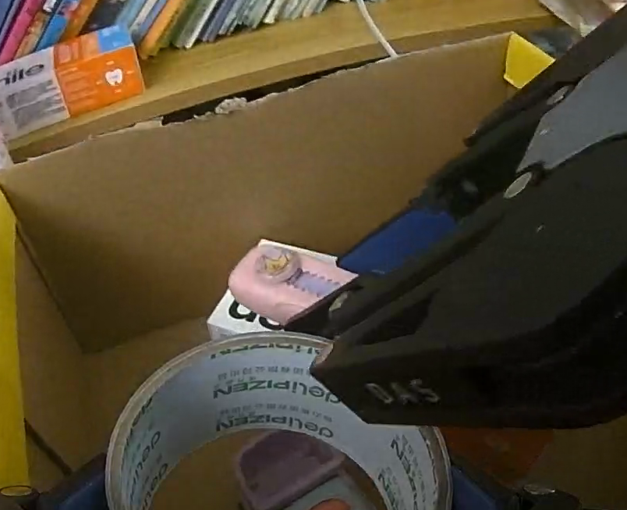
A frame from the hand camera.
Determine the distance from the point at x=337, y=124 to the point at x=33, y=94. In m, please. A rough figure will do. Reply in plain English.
approx 0.24 m
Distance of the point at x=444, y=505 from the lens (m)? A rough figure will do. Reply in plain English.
The depth is 0.11 m.
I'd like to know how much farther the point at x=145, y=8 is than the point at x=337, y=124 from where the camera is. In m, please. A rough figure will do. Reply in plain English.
Roughly 0.16 m farther from the camera.
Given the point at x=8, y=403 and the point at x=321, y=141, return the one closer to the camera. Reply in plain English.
The point at x=8, y=403, it seems.
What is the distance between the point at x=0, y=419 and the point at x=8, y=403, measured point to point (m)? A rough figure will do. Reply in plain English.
About 0.01 m.
